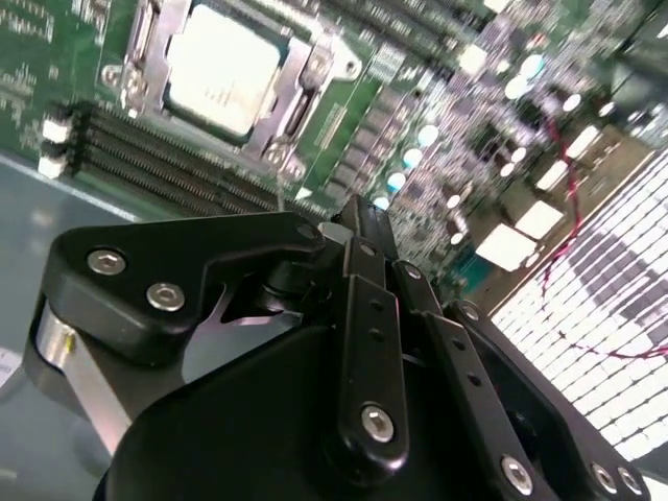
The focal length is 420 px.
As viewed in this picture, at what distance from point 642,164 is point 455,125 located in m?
0.076

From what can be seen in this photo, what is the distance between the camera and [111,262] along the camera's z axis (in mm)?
74

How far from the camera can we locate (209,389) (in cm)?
6.5

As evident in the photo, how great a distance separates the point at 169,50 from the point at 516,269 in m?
0.188

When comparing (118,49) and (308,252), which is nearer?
(308,252)

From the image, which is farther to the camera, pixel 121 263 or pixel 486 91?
pixel 486 91

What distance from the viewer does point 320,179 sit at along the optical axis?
0.213 metres

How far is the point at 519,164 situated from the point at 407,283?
0.383 ft

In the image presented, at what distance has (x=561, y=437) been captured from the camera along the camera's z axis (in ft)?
0.289

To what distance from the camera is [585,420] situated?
0.095m

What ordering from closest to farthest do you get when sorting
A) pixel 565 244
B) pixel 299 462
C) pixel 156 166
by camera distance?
1. pixel 299 462
2. pixel 565 244
3. pixel 156 166

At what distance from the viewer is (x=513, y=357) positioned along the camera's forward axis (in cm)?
10.9

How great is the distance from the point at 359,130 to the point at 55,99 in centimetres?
14.8

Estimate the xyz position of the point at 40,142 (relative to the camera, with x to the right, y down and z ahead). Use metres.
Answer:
(-0.151, -0.054, 0.211)

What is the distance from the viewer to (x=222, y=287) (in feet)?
0.320

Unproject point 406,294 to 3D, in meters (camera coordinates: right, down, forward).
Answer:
(0.020, 0.013, 0.114)

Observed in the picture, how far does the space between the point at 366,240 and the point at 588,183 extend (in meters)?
0.120

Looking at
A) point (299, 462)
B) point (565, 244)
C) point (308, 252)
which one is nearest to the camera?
point (299, 462)

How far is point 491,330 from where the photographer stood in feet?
0.394

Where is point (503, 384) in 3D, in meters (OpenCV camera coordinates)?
(0.044, 0.035, 0.105)

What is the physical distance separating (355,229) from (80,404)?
91mm

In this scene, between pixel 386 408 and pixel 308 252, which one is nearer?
pixel 386 408

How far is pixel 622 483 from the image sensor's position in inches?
3.19
